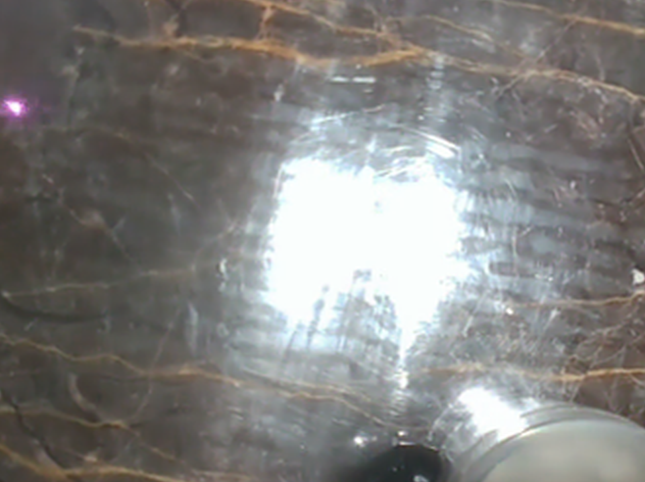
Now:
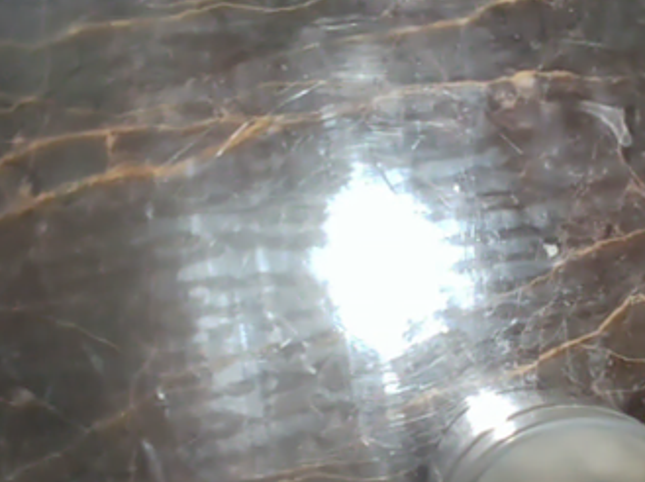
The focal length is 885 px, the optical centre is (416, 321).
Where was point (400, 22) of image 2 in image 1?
[580, 9]
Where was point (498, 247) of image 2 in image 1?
[589, 255]
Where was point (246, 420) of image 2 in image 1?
[292, 323]
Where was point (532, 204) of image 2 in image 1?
[637, 227]
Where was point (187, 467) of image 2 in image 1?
[221, 344]
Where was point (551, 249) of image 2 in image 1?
[639, 276]
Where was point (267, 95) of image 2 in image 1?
[429, 28]
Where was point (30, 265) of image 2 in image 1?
[148, 99]
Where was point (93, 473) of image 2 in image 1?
[131, 315]
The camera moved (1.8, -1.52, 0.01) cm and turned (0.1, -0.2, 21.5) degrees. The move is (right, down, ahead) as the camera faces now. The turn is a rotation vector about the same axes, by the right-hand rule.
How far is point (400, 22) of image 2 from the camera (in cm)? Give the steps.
Match in image 1: (580, 9)
Lens distortion: small
With the camera's turn undone = (580, 9) rotated by (-0.1, 0.2, -21.5) degrees = (458, -28)
Parallax in x = 458 - 400 = 58 px
Pixels from centre = 458 - 416 = 42 px
Depth = (focal length · move right - pixels from centre · move ahead) / parallax = (885 · 1.8 - 42 · 0.01) / 58 = (1593 - 0.42) / 58 = 1592.58 / 58 = 27.5 cm
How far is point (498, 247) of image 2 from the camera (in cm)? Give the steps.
Match in image 1: (589, 255)
Lens distortion: small
With the camera's turn undone = (589, 255) rotated by (-0.1, 0.2, -21.5) degrees = (556, 197)
Parallax in x = 556 - 498 = 58 px
Pixels from centre = 556 - 416 = 140 px
Depth = (focal length · move right - pixels from centre · move ahead) / parallax = (885 · 1.8 - 140 · 0.01) / 58 = (1593 - 1.4) / 58 = 1591.6 / 58 = 27.4 cm
